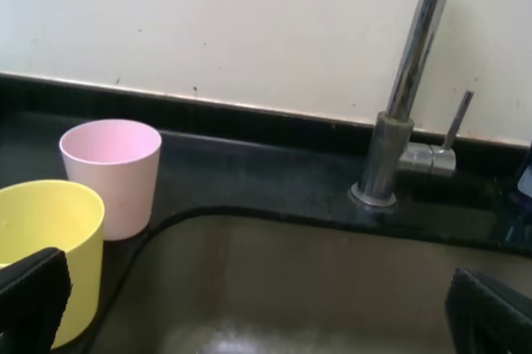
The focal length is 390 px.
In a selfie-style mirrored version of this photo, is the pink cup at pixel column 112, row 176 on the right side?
yes
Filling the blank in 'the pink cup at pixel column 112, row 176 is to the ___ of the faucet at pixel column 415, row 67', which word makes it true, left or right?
left
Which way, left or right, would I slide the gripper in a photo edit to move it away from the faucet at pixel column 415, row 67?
left
